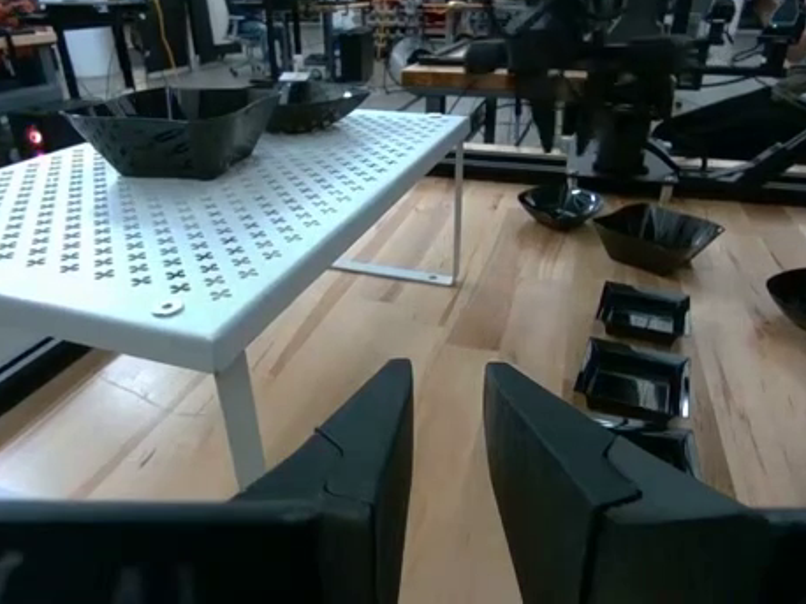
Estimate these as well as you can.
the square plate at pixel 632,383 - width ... 0.063 m
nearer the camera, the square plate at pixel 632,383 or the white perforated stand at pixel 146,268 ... the white perforated stand
